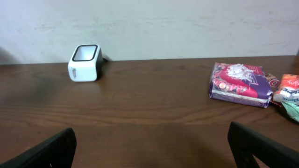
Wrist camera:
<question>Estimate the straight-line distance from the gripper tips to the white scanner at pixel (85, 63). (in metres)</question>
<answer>0.411</answer>
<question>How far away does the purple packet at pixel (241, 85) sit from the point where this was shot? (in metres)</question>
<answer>0.336</answer>
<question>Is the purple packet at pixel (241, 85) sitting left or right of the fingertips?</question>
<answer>right</answer>
